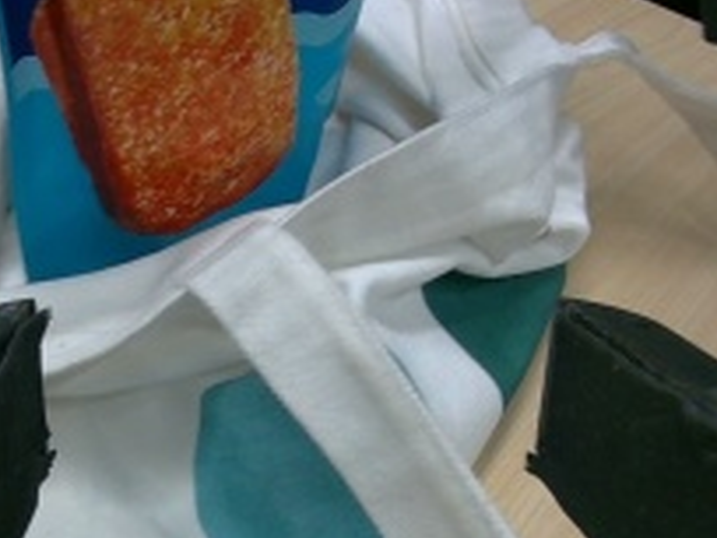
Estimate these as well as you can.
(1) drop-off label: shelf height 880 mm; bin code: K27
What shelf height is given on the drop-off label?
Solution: The shelf height on the label is 880 mm.
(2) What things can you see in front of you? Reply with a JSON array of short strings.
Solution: ["white fabric bag with green patches", "blue package with a picture of toasted bread", "light wooden surface", "black gripper fingers"]
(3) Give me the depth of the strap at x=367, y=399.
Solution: 16 centimetres
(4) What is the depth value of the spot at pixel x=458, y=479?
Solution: 15 centimetres
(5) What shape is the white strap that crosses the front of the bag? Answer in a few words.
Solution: A long, flat strip
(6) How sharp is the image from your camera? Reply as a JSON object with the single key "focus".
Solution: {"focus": "slightly blurry"}
